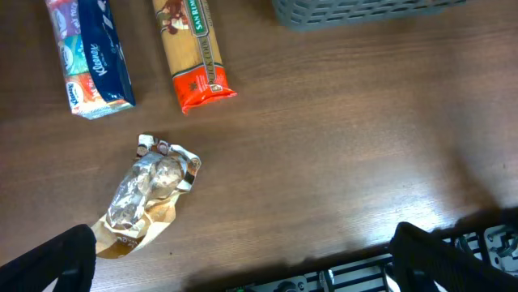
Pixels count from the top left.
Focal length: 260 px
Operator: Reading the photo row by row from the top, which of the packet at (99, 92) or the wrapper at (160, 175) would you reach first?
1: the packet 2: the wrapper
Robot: 1
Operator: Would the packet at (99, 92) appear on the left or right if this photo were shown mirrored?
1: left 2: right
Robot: 2
